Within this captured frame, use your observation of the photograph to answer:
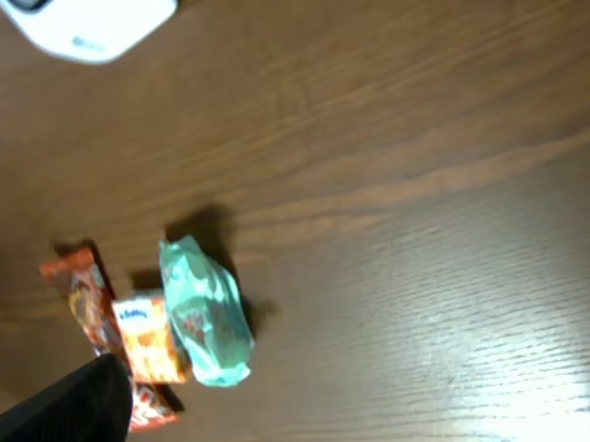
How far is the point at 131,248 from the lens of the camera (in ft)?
1.396

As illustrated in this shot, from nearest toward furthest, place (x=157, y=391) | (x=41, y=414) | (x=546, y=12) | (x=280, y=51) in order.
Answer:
(x=41, y=414) < (x=546, y=12) < (x=280, y=51) < (x=157, y=391)

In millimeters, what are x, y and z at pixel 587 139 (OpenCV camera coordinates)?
(174, -48, 261)

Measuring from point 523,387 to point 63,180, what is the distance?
1.334 feet

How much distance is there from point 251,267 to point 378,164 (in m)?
0.132

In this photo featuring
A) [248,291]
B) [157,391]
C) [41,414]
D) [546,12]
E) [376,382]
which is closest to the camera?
[41,414]

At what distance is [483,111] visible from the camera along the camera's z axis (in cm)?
28.2

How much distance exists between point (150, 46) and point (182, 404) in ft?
1.012

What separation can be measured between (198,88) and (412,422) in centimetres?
29.9

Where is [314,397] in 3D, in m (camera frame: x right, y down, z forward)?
(0.016, 0.143, 0.388)

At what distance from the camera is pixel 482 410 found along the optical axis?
33.2 centimetres

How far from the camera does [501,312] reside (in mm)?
308

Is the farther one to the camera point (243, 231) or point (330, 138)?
point (243, 231)

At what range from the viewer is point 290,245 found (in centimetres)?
36.2

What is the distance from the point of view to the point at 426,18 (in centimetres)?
28.2

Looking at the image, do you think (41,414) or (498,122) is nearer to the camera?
(41,414)

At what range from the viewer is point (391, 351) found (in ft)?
1.148

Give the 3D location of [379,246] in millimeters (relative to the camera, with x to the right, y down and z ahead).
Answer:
(61, 18, 332)

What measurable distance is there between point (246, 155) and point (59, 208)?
0.648 ft

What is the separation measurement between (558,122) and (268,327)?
0.259 meters

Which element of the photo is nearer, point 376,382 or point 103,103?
point 376,382

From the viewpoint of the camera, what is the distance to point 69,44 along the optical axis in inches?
13.47

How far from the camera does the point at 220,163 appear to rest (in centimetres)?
36.9
